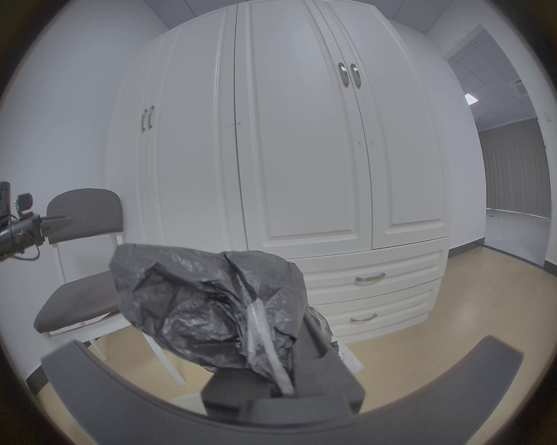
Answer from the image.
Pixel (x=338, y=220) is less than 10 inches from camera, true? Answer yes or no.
No.
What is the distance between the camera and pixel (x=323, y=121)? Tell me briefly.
About 15.5 inches.
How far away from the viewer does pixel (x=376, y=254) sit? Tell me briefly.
17.0 inches from the camera.
